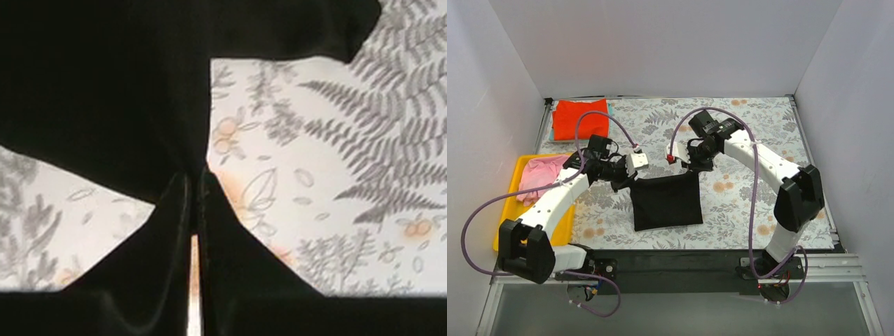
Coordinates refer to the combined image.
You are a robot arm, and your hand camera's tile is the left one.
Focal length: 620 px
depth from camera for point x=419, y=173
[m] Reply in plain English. Looking through the camera, point x=419, y=173 is about 0.32 metres away.
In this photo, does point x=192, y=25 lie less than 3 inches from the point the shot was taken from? nope
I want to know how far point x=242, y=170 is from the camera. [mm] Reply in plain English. From the viewpoint of this photo, point x=242, y=170 is 308 millimetres away.
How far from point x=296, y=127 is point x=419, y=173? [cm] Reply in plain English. From point x=419, y=173 to point x=296, y=127 it is 7 centimetres.
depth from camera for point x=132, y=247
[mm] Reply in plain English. Measured from the camera, point x=132, y=247 is 97 millimetres away.
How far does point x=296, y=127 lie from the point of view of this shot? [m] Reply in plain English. In this image, the depth of point x=296, y=127 is roughly 0.30 metres.
